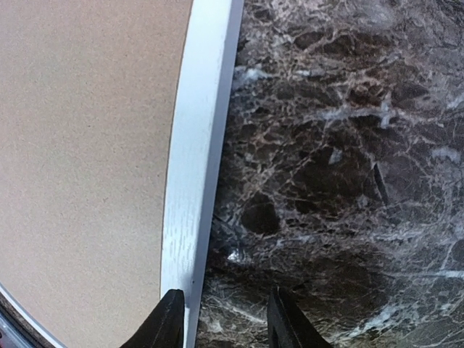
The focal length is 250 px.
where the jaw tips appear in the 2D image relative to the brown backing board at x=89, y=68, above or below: below
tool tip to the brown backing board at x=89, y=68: 13.4cm
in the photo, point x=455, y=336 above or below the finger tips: below
